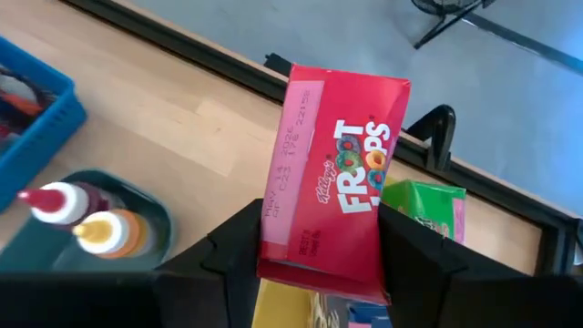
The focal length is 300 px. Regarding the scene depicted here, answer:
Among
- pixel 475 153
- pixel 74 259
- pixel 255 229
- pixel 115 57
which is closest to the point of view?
pixel 255 229

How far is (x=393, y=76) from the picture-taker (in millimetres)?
1388

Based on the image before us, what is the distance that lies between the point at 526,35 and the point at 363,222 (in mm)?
2032

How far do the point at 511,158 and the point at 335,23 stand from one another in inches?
40.69

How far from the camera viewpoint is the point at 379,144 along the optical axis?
0.295ft

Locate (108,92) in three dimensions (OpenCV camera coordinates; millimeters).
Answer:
(-197, -76, 319)

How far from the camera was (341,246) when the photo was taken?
0.270 ft

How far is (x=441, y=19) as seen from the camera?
4.750 ft

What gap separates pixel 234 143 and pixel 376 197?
0.823 ft

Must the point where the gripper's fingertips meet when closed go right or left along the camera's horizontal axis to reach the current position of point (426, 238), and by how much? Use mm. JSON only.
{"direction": "right", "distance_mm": 24}

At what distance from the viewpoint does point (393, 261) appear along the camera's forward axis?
0.269ft

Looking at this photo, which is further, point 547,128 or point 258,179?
point 547,128

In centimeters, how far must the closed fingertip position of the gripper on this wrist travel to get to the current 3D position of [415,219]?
10.8

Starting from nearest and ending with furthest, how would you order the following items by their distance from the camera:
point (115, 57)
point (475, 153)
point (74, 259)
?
point (74, 259)
point (115, 57)
point (475, 153)

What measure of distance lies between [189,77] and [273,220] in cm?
29.2

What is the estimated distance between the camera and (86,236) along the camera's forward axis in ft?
0.611

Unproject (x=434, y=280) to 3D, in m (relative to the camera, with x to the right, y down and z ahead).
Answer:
(0.031, 0.025, 0.063)

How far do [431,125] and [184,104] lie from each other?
277mm

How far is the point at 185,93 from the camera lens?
328 millimetres

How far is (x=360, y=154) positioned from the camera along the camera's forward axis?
3.50 inches

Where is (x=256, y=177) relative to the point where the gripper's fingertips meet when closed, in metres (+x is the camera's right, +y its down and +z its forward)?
(-0.047, -0.003, 0.204)

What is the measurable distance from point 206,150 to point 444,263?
28.3 cm

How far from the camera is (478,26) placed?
152.4 cm

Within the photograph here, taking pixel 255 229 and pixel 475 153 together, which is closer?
pixel 255 229

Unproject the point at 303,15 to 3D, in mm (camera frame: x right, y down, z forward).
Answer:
(63, -702, 1413)

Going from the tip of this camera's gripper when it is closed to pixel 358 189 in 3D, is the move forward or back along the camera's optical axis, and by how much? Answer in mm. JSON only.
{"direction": "back", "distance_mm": 23}
